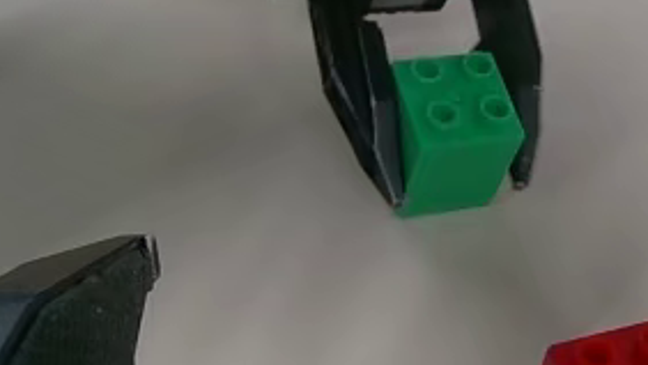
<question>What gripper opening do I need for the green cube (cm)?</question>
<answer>3.4 centimetres</answer>
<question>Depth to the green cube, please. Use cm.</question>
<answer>25.1 centimetres</answer>
